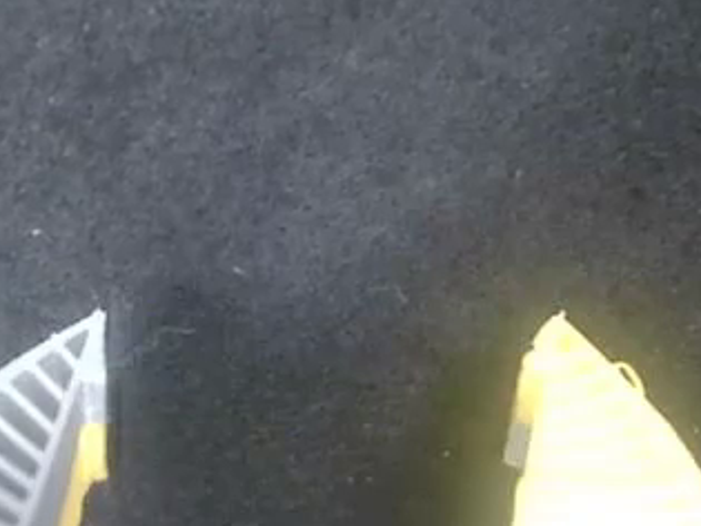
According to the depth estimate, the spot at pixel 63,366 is 113 millimetres from the camera.
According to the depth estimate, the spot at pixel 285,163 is 128 millimetres from the camera.
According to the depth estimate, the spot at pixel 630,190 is 137 millimetres from the camera.
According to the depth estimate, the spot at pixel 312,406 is 138 millimetres from the camera.
